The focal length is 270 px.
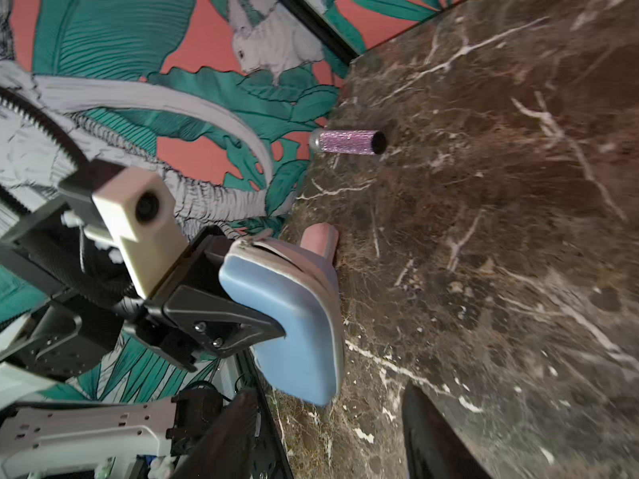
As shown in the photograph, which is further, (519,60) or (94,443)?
(94,443)

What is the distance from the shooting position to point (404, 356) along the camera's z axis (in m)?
0.30

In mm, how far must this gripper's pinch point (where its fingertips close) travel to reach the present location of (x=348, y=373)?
294

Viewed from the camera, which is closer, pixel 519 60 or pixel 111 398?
pixel 519 60

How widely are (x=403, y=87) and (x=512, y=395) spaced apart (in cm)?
44.2

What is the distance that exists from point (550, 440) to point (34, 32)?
32.54 inches

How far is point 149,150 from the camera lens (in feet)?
1.86

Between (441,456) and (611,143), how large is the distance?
0.939ft

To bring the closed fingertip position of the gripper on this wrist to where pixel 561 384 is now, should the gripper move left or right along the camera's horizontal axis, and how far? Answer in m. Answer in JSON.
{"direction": "right", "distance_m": 0.177}

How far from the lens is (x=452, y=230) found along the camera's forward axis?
0.998ft

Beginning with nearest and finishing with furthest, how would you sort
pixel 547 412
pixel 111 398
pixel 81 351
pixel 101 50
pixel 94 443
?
pixel 547 412
pixel 81 351
pixel 94 443
pixel 101 50
pixel 111 398

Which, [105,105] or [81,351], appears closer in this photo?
[81,351]

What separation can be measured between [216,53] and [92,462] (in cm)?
69.5

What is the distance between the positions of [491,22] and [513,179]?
0.751 ft

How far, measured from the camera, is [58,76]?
0.48 meters

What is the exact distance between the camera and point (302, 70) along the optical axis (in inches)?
26.62

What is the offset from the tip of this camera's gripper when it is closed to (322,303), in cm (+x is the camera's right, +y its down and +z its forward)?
(-0.1, -1.9, 5.6)

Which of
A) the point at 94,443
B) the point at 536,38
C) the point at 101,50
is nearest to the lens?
the point at 536,38

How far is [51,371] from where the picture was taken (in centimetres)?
24.6

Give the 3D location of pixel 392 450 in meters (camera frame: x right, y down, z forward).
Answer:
(0.078, 0.210, 0.279)

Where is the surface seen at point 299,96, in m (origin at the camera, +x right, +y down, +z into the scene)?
(-0.049, -0.335, 0.688)

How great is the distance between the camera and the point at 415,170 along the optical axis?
382 millimetres

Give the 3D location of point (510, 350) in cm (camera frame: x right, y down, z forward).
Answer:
(16.4, 8.9, 22.4)

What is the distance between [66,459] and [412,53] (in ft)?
2.51

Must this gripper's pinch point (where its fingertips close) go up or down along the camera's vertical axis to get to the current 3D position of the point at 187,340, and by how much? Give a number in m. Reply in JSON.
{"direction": "down", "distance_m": 0.020}

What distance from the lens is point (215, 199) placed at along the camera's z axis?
0.65m

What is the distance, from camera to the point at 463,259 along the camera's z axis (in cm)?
28.4
